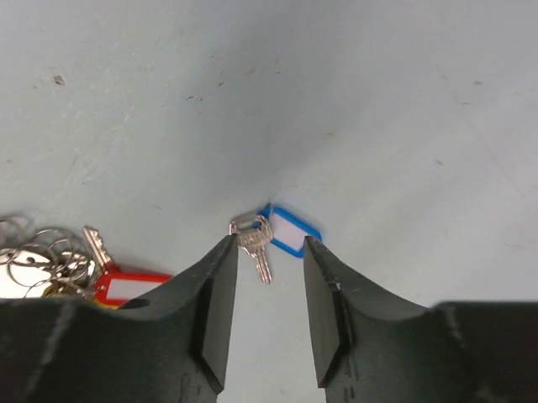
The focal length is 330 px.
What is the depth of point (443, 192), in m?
0.219
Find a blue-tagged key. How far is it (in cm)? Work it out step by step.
Location: (290, 230)
Endpoints: (277, 245), (296, 216)
Size in the image = √((296 - 277)² + (245 - 216)²) = 35 px
Actual size ≈ 2.2 cm
Distance = focal length · actual size / size in the image = 330 · 2.2 / 35 = 20.7 cm
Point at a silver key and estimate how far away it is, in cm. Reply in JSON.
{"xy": [253, 239], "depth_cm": 20.3}
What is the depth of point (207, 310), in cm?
8.1
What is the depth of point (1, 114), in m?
0.147
